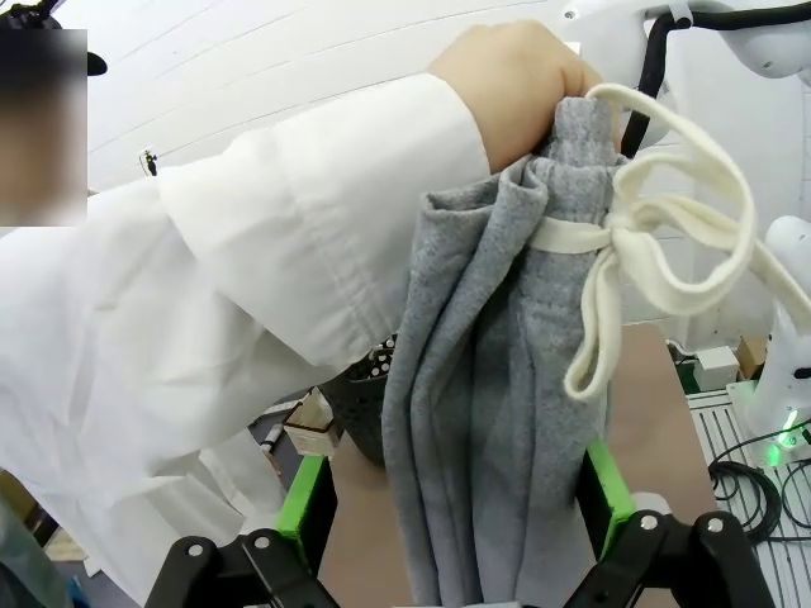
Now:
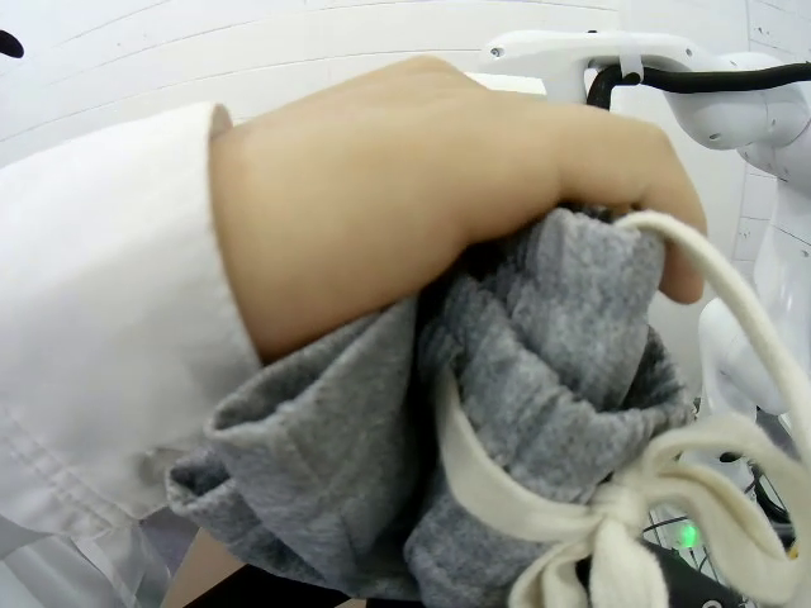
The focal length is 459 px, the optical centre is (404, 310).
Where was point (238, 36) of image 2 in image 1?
[292, 25]
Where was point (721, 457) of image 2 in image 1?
[795, 374]
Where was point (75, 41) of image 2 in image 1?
[130, 57]
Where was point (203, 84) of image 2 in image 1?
[267, 75]
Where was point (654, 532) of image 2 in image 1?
[741, 452]
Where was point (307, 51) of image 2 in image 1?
[361, 28]
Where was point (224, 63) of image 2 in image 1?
[284, 53]
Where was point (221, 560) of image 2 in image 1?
[345, 500]
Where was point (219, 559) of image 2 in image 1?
[344, 499]
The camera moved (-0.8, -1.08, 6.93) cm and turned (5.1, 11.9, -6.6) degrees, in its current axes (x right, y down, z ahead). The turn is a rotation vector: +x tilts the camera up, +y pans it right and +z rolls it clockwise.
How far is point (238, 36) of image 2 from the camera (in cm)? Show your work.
Match in image 1: (292, 25)
Lens distortion: too large to triangulate
Depth by eye ≈ 137.1 cm
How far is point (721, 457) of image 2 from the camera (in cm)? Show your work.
Match in image 1: (795, 374)
Lens distortion: too large to triangulate
Depth by eye ≈ 60.9 cm
